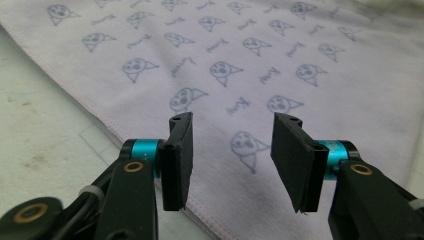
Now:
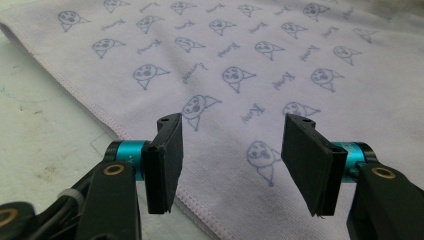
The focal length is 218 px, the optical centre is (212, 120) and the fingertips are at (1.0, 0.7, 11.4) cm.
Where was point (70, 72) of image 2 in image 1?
[59, 65]
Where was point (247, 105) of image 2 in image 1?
[233, 98]
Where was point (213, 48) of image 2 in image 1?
[202, 43]
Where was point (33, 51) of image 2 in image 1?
[22, 44]
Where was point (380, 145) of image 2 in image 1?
[359, 137]
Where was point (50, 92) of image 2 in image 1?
[38, 84]
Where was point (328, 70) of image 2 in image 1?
[312, 66]
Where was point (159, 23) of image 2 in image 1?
[149, 19]
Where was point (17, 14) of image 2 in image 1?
[6, 7]
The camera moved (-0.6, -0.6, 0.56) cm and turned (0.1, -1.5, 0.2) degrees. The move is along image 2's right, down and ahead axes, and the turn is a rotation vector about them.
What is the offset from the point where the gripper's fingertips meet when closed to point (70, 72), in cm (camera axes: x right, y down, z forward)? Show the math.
In image 1: (59, 65)
Lens distortion: small
Corrected for the turn = (59, 65) rotated by (-0.1, 1.5, -0.2) degrees = (67, 67)
Parallax in y = 67 − 72 = -5 px, too small to triangulate
Depth ≈ 19.0 cm
Right of the camera = (x − centre x) × depth ÷ focal length = (70 − 212) × 19.0 ÷ 218 = -12.4 cm
Down from the camera = (y − centre y) × depth ÷ focal length = (72 − 120) × 19.0 ÷ 218 = -4.2 cm
From the fingertips = (right, down, depth) − fingertips = (-12.4, -4.2, 19.0) − (1.0, 0.7, 11.4) = (-13.4, -4.9, 7.6) cm
Between the fingers? no
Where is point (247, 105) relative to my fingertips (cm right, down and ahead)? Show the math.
In image 1: (233, 98)
Lens distortion: small
Corrected for the turn = (233, 98) rotated by (-0.1, 1.5, -0.2) degrees = (239, 98)
Parallax in x = 239 − 247 = -8 px, too small to triangulate
Depth ≈ 17.8 cm
Right of the camera = (x − centre x) × depth ÷ focal length = (247 − 212) × 17.8 ÷ 218 = 2.9 cm
Down from the camera = (y − centre y) × depth ÷ focal length = (105 − 120) × 17.8 ÷ 218 = -1.2 cm
From the fingertips = (right, down, depth) − fingertips = (2.9, -1.2, 17.8) − (1.0, 0.7, 11.4) = (1.9, -1.9, 6.4) cm
Between the fingers? no
